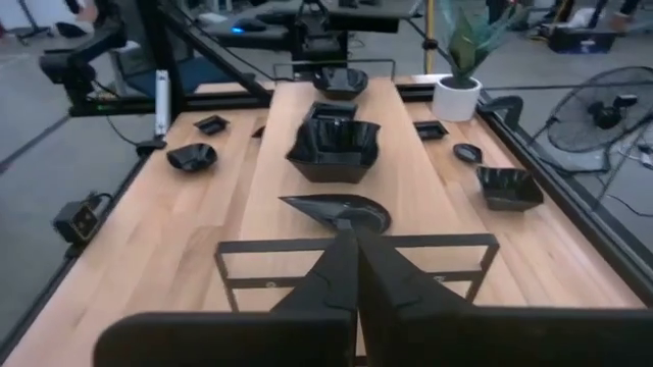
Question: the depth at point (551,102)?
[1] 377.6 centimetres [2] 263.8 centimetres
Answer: [2] 263.8 centimetres

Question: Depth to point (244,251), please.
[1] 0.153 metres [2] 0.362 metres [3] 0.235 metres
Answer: [3] 0.235 metres

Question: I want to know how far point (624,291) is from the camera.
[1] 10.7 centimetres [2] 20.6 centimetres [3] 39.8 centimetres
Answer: [3] 39.8 centimetres

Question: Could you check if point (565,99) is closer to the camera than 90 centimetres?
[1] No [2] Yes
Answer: [1] No

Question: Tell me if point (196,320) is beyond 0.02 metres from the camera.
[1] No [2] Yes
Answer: [2] Yes

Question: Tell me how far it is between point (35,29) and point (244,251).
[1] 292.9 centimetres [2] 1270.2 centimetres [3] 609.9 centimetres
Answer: [3] 609.9 centimetres

